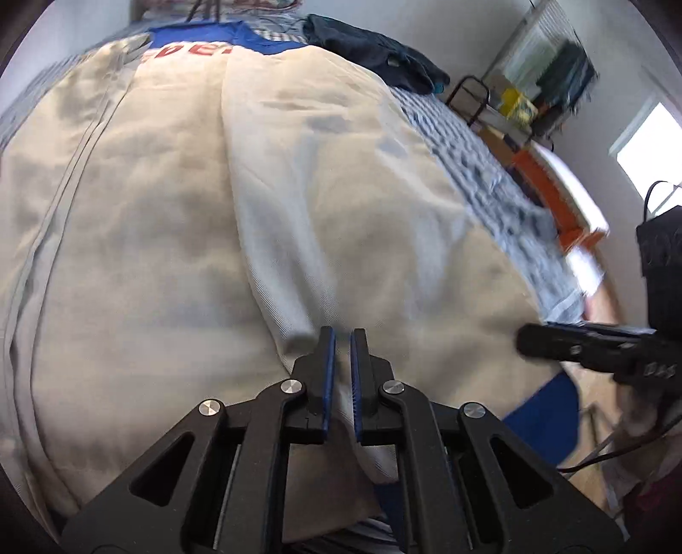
> From the camera's point of view, which is nearer: the spot at 326,254 or the spot at 453,157?
The spot at 326,254.
> Need depth of the spot at 203,146 from the camera. A rough figure will do.
14 centimetres.
> Say how far the spot at 150,193 is from the spot at 453,157. A rough figure will do.
34 centimetres.
> Would the spot at 150,193 be farther from the viewpoint than the spot at 316,478?
Yes.
> Camera distance of the spot at 330,154? A rough figure will do.
17 centimetres.
> Report the depth value at the spot at 398,242. A rough figure will do.
15 centimetres.
